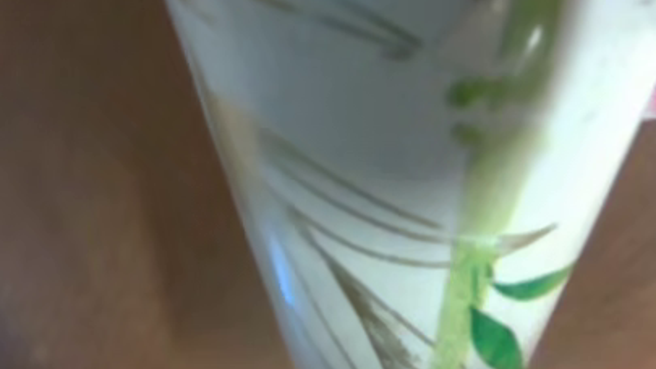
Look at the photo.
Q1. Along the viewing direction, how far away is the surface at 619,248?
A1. ~7.4 inches

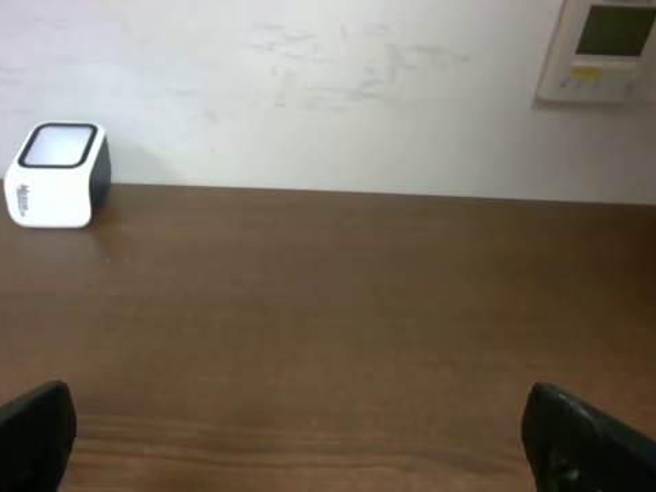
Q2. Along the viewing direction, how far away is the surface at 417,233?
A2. ~21.8 inches

